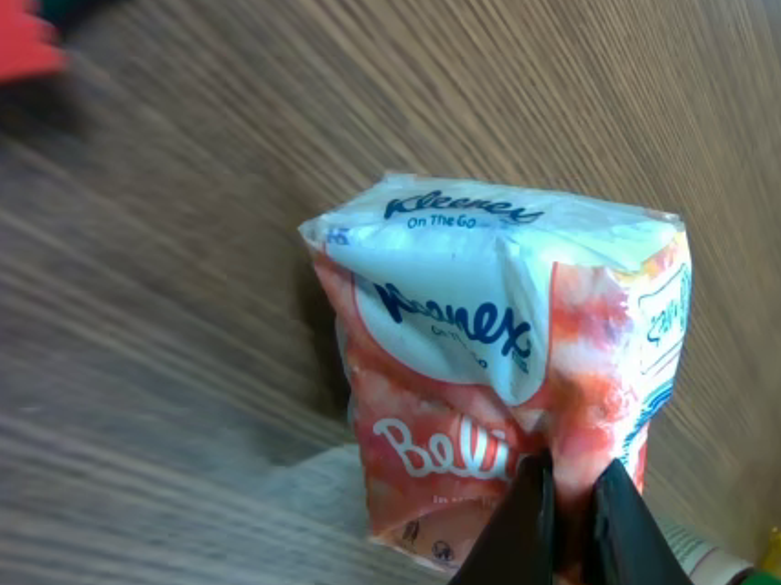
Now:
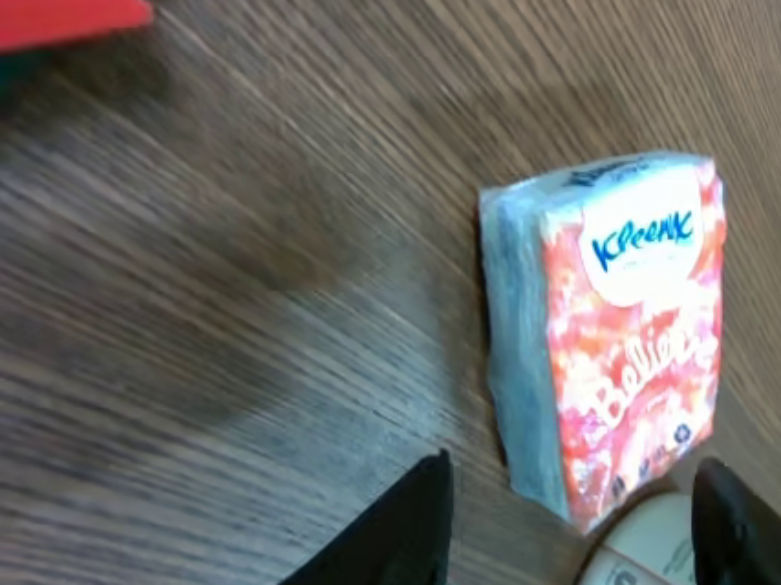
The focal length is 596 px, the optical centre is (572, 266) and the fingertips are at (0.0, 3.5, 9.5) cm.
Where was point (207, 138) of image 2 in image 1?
[116, 167]
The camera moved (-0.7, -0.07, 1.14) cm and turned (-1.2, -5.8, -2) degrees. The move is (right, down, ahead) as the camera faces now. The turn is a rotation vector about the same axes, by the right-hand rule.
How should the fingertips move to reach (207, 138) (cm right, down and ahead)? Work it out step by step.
Same point in image 1: (116, 167)
Lens distortion: small
Corrected for the turn = (116, 167) rotated by (1.2, 5.8, 2) degrees = (207, 147)
Shift in y = 147 - 138 = 9 px, too small to triangulate
Depth by eye: about 8.7 cm
Right of the camera = (x - centre x) * depth / focal length = (207 - 572) * 8.7 / 596 = -5.3 cm
Down from the camera = (y - centre y) * depth / focal length = (138 - 266) * 8.7 / 596 = -1.9 cm
Offset = (right, down, depth) - fingertips = (-5.3, -1.9, 8.7) - (0.0, 3.5, 9.5) = (-5.3, -5.4, -0.8) cm
Would closing now pinch that exact spot? no
